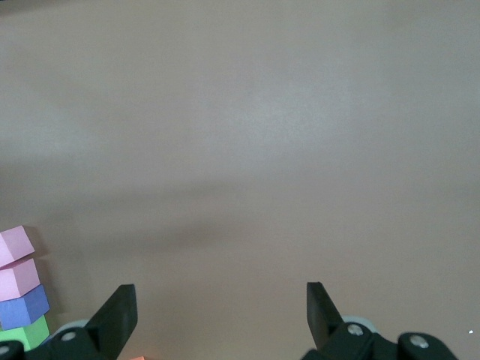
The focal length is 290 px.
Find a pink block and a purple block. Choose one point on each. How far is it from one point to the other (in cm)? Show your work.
Pink block: pixel (19, 277), depth ≈ 58.7 cm
Purple block: pixel (19, 313), depth ≈ 58.3 cm
Offset across the image ≈ 7.1 cm
Depth offset = 58.7 - 58.3 = 0.4 cm
Total distance = sqrt(offset across the image^2 + depth offset^2) = sqrt(7.1^2 + 0.4^2) = 7.1 cm
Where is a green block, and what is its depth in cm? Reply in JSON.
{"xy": [32, 335], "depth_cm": 60.4}
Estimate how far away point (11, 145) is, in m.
0.606
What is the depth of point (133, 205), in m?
0.623
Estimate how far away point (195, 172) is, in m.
0.614
